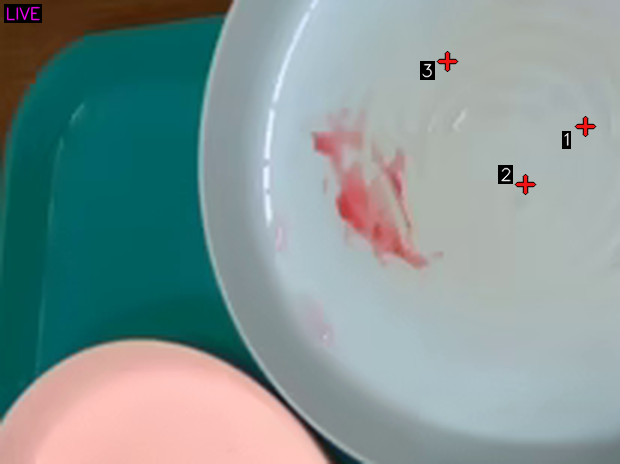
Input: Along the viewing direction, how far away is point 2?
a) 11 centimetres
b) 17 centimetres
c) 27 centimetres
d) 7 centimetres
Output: c
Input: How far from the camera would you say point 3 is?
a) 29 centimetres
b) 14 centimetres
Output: a
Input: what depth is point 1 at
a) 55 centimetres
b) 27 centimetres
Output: b
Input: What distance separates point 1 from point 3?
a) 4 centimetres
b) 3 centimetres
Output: a
